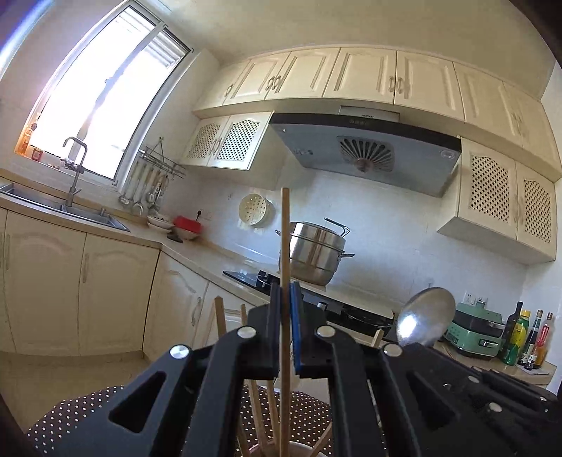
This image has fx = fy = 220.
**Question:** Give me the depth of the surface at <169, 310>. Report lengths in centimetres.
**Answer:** 91.4 cm.

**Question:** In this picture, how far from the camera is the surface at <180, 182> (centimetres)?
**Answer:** 159.3 cm.

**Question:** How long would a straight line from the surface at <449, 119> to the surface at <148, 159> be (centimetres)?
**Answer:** 185.2 cm.

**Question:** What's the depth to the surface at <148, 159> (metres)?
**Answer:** 1.283 m.

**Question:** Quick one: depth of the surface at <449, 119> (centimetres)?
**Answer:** 67.6 cm.

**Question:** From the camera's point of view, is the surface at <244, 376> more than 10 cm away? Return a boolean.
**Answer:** False

